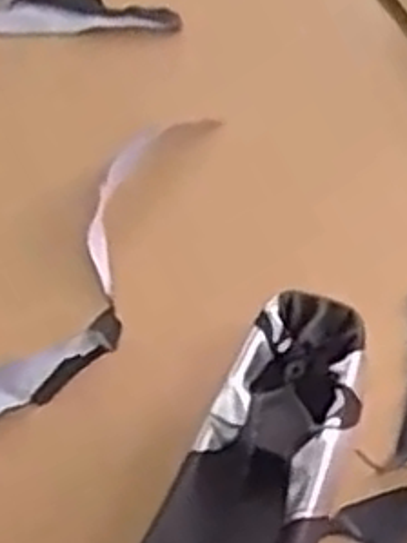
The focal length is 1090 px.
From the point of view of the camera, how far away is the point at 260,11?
41.2 cm

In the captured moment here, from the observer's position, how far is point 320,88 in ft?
1.296

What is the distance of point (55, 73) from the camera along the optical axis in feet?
1.336

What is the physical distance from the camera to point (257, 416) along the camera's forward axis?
11.80 inches

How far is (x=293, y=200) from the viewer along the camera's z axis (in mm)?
374

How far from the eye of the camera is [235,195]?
37.5 cm

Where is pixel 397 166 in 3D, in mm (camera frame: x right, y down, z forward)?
(68, -37, 379)

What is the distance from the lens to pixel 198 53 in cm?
40.5

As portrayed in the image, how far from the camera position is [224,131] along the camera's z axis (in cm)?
38.8

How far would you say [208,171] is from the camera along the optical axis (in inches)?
14.90
